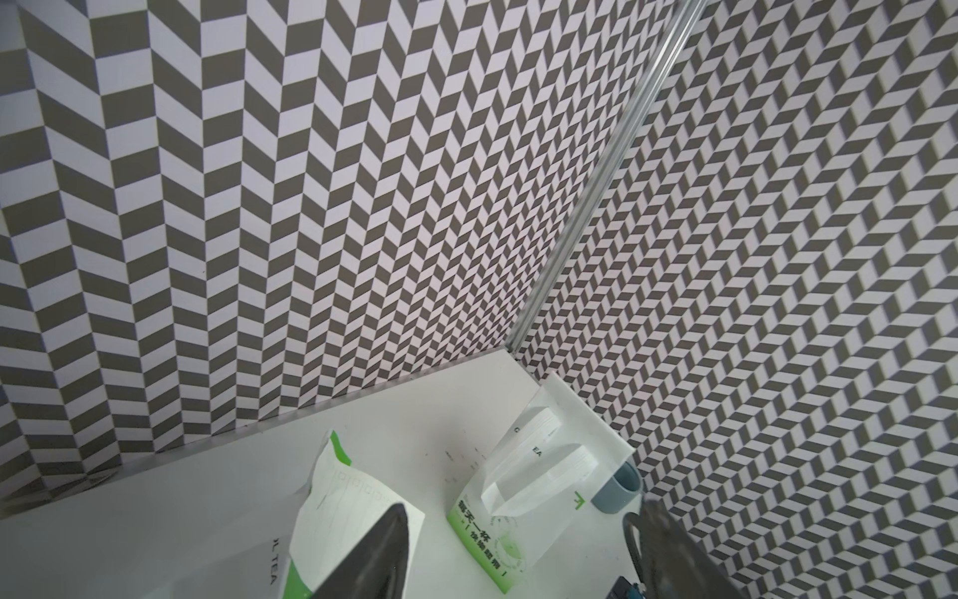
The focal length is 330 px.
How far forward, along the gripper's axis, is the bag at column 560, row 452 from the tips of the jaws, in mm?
209 millimetres
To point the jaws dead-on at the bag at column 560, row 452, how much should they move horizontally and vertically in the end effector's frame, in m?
0.057 metres to the right, 0.201 metres down
